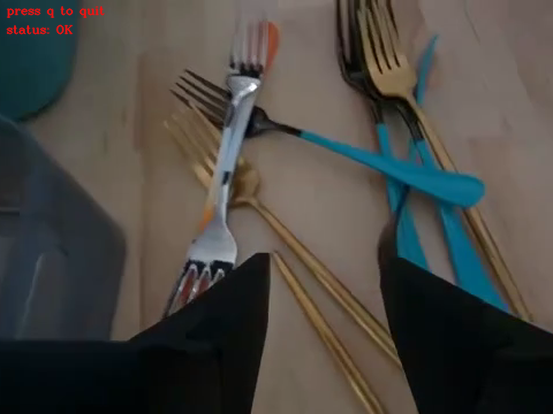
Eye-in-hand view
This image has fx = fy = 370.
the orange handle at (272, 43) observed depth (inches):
9.4
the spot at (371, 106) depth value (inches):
8.4
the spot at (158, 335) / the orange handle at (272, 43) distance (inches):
8.6
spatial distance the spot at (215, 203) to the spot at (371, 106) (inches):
4.1
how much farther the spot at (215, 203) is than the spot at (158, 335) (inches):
5.3
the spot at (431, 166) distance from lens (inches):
7.4
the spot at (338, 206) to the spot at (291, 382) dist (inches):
3.5
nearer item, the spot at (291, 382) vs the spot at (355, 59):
spot at (291, 382)
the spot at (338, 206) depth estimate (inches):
7.8
